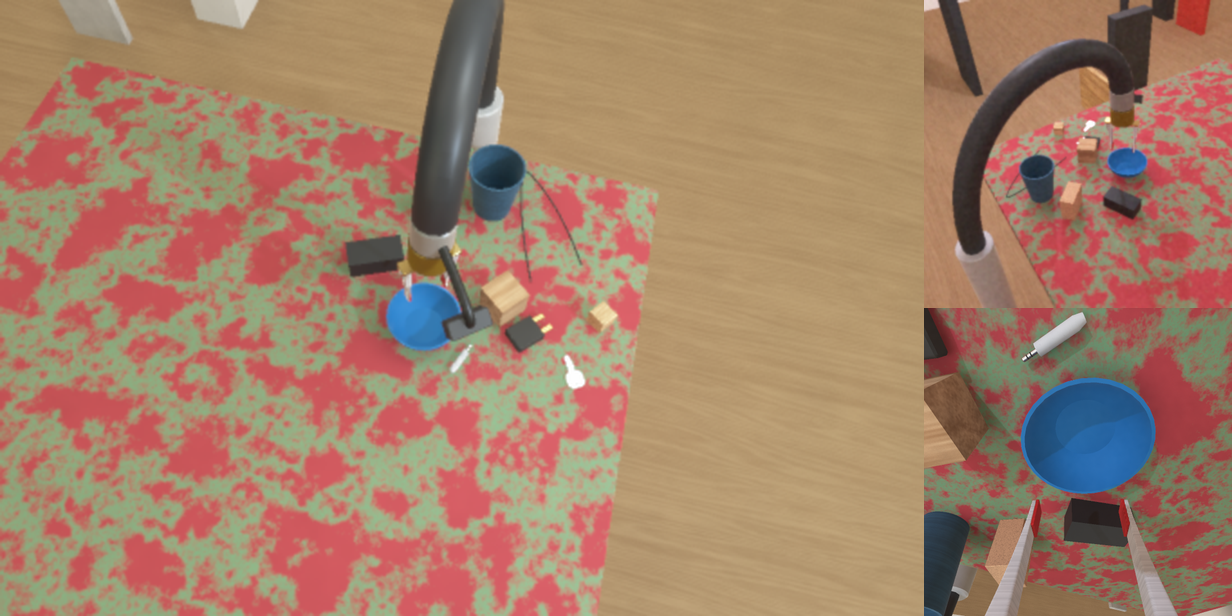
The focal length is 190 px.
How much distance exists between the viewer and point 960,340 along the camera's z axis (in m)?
0.140

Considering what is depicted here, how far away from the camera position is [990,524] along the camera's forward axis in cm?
27.8

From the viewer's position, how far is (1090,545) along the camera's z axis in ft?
1.076

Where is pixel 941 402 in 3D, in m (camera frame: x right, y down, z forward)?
(-0.093, -0.041, 0.128)

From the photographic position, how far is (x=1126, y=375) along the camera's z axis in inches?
6.29

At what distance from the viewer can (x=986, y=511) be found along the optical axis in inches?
10.25

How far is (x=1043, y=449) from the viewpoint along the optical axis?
18.1 centimetres

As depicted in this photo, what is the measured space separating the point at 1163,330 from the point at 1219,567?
1.626 feet

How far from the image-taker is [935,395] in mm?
124

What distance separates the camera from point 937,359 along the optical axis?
147 millimetres

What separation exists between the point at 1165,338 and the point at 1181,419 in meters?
0.077

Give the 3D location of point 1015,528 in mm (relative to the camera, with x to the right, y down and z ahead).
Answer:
(-87, 93, 259)

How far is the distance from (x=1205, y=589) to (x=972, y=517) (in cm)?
59.5

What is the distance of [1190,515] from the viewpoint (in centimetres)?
28.8

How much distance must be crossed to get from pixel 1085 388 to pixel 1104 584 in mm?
456

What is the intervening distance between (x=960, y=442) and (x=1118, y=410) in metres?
0.132

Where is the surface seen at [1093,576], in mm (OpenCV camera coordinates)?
(34, 250, 410)

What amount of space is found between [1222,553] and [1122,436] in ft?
1.216
